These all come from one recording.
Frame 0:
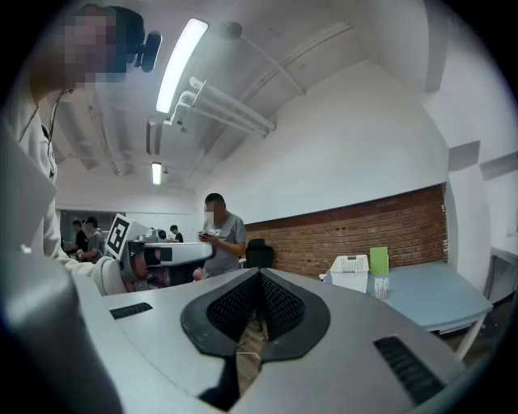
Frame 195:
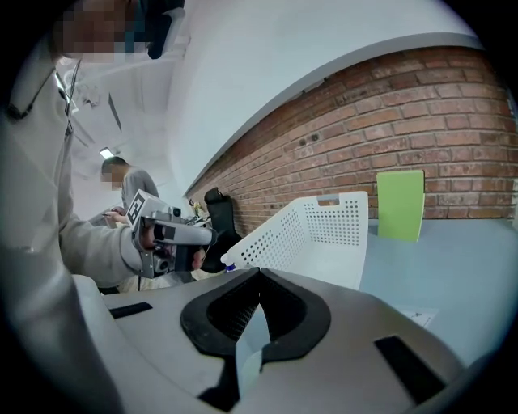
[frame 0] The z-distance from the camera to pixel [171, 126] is one hundred thirty-three centimetres.
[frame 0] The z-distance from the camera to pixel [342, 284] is sixty-five centimetres.
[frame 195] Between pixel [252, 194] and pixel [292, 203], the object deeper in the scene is pixel [252, 194].
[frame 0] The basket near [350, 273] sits sixty-three centimetres from the camera.
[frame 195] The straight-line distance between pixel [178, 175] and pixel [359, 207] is three hundred forty-seven centimetres.
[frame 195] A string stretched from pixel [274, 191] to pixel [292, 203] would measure forty-five centimetres.
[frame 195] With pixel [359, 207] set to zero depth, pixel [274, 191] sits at fifty-seven centimetres.
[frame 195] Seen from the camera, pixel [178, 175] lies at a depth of two hundred seventy-two centimetres.
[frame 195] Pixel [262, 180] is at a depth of ninety-two centimetres.
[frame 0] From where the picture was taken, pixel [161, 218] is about three hundred thirty-eight centimetres away.
